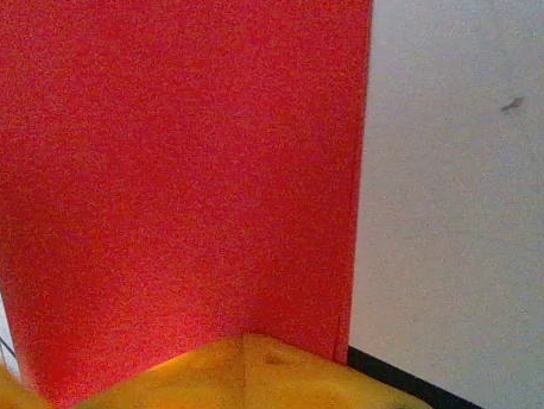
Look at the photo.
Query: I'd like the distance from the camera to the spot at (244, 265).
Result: 8.8 cm
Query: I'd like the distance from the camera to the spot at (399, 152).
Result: 6.2 cm
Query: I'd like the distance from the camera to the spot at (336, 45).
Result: 6.3 cm
